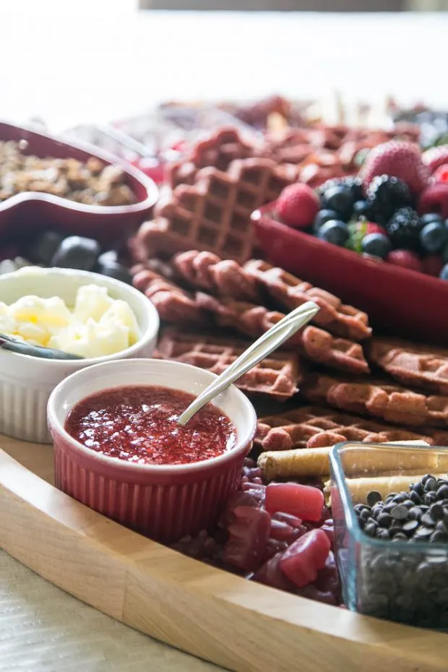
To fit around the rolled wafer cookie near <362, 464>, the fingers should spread 14 millimeters.
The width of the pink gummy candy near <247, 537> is 16 millimeters.
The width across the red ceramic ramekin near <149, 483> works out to 84 millimeters.
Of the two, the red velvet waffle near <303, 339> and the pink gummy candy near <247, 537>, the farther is the red velvet waffle.
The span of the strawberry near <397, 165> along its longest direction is 38 millimeters.
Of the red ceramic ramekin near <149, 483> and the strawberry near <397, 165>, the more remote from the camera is the strawberry.
